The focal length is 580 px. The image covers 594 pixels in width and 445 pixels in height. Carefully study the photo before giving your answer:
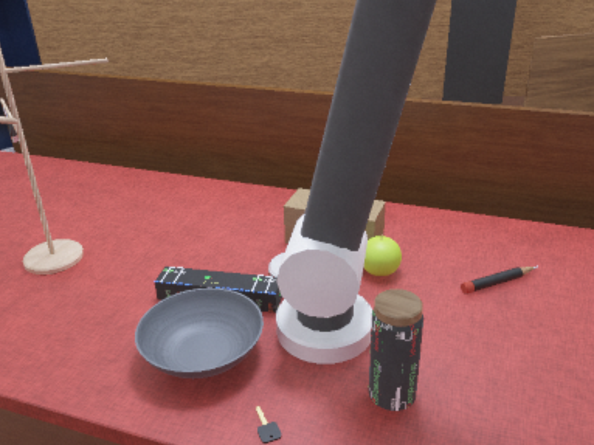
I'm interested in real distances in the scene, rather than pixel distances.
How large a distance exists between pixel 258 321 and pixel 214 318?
0.085m

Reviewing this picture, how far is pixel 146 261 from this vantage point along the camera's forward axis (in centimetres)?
105.3

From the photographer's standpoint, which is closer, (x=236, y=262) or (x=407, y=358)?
(x=407, y=358)

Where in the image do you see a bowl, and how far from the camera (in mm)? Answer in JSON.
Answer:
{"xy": [199, 332], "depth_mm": 874}

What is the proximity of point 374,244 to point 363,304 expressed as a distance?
0.132 m

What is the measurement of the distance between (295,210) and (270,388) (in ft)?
1.193

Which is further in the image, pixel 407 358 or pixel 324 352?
pixel 324 352

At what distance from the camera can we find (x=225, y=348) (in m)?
0.843

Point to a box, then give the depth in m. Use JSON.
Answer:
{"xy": [225, 281], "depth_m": 0.928}

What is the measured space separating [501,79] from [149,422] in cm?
214.4

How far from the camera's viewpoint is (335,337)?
81.1cm

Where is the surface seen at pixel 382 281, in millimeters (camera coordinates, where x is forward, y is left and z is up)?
(980, -143, -99)

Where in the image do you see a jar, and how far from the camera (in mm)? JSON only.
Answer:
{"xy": [396, 349], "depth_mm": 683}

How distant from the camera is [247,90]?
4.337 ft

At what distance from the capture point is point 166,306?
874 mm

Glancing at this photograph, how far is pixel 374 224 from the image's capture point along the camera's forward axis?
1000 mm

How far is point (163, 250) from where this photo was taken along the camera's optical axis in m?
1.083

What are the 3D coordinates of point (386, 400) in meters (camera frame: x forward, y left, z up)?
(0.727, -0.111, -0.221)

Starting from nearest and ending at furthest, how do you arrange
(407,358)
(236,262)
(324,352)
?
(407,358)
(324,352)
(236,262)

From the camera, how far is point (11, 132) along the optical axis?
1.091m
